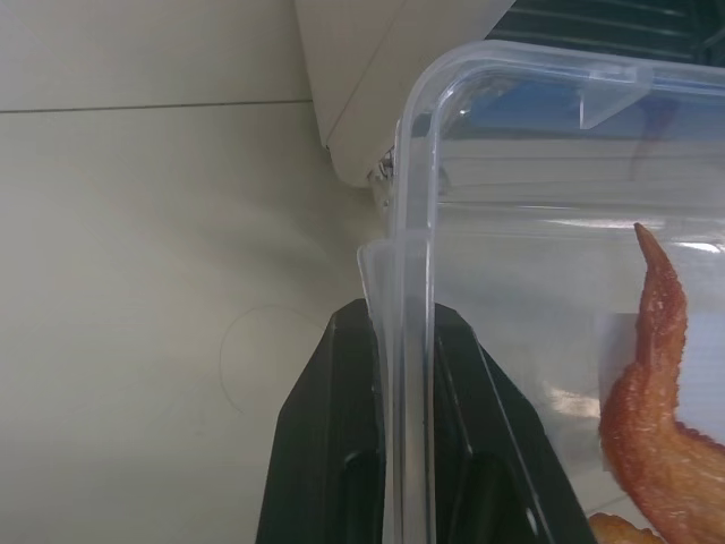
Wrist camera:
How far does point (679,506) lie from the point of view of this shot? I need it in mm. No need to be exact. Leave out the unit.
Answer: 102
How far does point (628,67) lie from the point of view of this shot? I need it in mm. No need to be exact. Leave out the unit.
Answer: 95
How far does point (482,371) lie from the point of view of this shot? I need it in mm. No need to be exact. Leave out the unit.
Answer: 69
